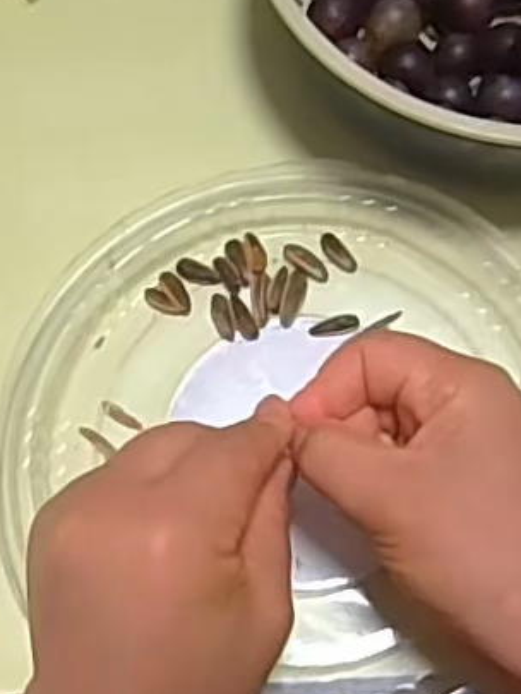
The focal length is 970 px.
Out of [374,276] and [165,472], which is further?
[374,276]

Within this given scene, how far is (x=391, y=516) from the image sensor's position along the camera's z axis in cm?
29.2

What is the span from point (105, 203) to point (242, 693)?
24.1cm

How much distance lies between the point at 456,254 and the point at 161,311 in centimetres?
12.8

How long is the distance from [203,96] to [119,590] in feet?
0.872

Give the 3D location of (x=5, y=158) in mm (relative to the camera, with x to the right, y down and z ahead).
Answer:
(-119, -88, 453)

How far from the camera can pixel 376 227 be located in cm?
42.5

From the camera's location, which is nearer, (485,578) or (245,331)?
(485,578)

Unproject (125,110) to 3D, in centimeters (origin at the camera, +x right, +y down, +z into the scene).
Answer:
(-6.3, -11.2, 45.5)

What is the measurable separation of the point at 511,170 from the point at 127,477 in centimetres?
24.1

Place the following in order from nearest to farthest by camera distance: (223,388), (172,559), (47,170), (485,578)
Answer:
(172,559)
(485,578)
(223,388)
(47,170)

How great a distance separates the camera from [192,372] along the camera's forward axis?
0.407 meters

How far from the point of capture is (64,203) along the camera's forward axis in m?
0.444

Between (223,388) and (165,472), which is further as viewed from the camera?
(223,388)

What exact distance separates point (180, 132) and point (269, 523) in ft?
0.696

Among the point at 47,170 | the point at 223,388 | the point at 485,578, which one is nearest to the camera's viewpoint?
the point at 485,578

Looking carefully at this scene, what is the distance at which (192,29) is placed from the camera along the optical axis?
0.466 m

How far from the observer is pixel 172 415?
1.313 ft

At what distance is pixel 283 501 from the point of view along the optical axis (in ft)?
1.042

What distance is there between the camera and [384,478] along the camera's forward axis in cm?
29.4

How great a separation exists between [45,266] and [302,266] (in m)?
0.114

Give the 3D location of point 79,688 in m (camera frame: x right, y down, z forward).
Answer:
(-0.049, 0.092, 0.269)

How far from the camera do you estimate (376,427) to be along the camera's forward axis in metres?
0.333
